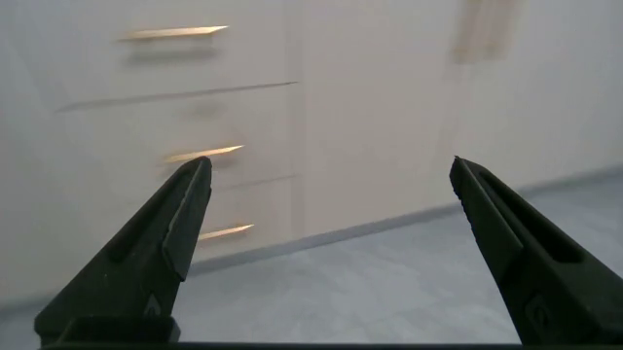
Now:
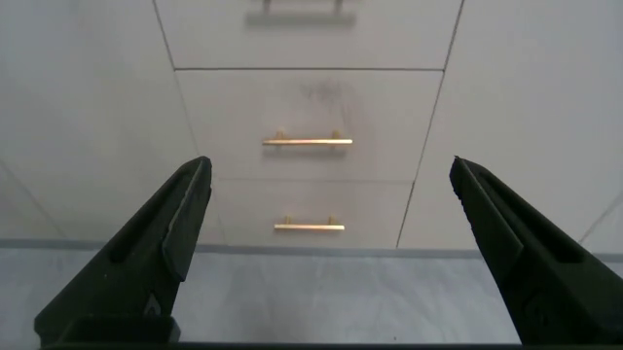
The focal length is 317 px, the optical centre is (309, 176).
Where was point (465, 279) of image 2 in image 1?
[360, 250]
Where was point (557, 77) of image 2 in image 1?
[369, 79]
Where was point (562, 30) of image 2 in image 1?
[360, 48]
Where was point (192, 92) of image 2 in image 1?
[84, 128]
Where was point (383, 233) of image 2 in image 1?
[285, 226]
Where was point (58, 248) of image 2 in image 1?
out of view
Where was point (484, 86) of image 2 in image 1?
[324, 91]
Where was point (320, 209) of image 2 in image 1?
[226, 216]
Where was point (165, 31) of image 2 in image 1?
[51, 76]
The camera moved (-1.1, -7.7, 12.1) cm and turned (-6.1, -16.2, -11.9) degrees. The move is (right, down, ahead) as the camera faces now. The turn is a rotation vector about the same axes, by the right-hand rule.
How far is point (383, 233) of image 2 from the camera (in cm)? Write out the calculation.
Same point in image 1: (285, 226)
Lens distortion: small
Corrected for the turn = (285, 226) rotated by (6.1, 16.2, 11.9) degrees = (368, 196)
Parallax in y = 196 - 233 = -37 px
Pixels from centre = 196 - 176 = 20 px
Depth = (focal length * move down - pixels from centre * move ahead) / parallax = (317 * (-7.7) - 20 * 12.1) / (-37) = (-2440.9 - 242) / (-37) = -2682.9 / (-37) = 72.5 cm
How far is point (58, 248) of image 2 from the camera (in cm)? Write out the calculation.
Same point in image 1: out of view, so can't triangulate
Depth by eye ≈ 91.6 cm
